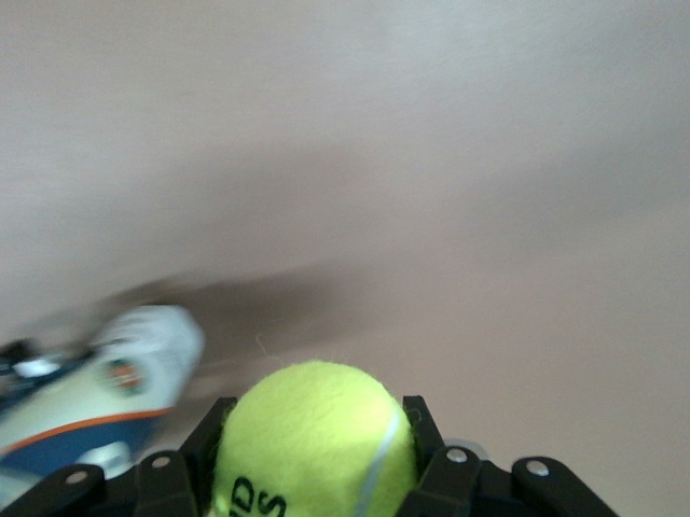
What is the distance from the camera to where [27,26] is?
291 mm

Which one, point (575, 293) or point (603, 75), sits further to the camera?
point (575, 293)

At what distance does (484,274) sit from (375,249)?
102 millimetres

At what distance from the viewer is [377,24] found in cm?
30.1

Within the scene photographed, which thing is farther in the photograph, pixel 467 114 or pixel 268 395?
pixel 467 114

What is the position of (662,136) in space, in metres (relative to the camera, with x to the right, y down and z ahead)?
(0.259, -0.102, 0.339)

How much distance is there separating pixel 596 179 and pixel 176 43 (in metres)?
0.349

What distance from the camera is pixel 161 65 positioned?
30.4cm

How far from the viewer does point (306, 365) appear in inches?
6.07

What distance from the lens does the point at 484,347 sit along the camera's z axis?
1.313 feet

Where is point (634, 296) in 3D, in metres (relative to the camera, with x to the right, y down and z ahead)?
(0.271, 0.034, 0.390)

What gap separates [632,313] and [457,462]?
1.239 ft

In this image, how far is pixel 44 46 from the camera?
0.296 m

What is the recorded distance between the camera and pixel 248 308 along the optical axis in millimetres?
374

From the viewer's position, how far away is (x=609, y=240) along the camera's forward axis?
369 millimetres

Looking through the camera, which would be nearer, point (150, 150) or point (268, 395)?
point (268, 395)

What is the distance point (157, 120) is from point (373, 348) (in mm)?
267

